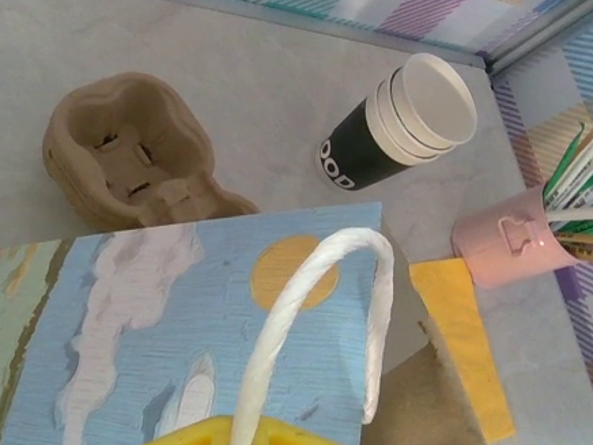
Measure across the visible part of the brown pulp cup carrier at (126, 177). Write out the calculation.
Physical size ≈ 11.1 cm
Opposite edges: (76, 211), (201, 127)
Size in the image = sqrt((201 - 76)^2 + (211 - 127)^2) = 151 px
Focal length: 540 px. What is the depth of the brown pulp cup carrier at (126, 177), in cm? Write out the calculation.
Distance from the camera = focal length * physical size / size in the image = 540 * 11.1 / 151 = 39.7 cm
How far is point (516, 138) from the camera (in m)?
0.814
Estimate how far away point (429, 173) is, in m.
0.652
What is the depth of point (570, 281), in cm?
76.8
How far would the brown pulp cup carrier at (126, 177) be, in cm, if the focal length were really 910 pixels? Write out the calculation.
Distance from the camera = focal length * physical size / size in the image = 910 * 11.1 / 151 = 66.9 cm
